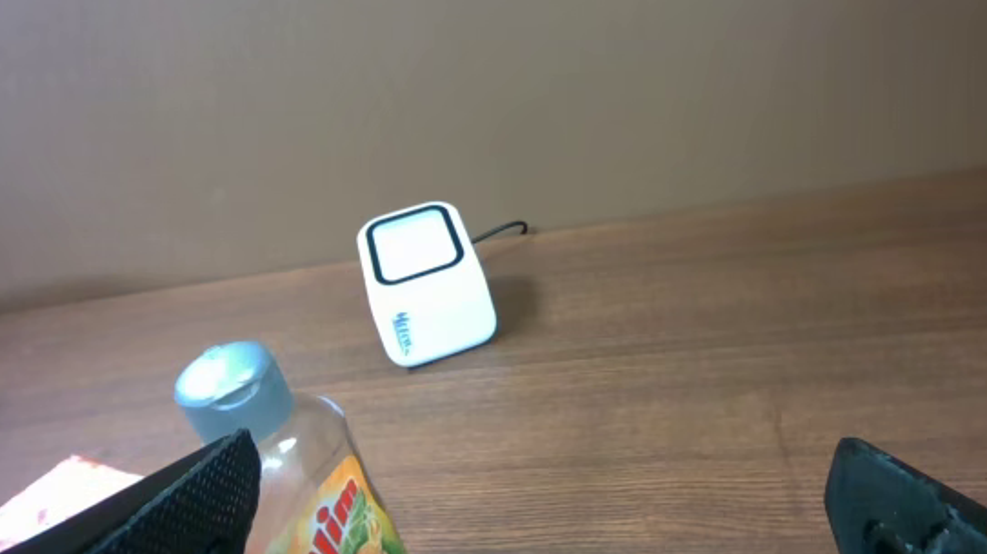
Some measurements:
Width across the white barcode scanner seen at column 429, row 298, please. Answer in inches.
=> I'd put it at 3.4 in.
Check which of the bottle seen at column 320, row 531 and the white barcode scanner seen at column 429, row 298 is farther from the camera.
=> The white barcode scanner is more distant.
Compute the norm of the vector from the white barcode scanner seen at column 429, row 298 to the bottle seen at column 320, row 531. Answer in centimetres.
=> 24.8 cm
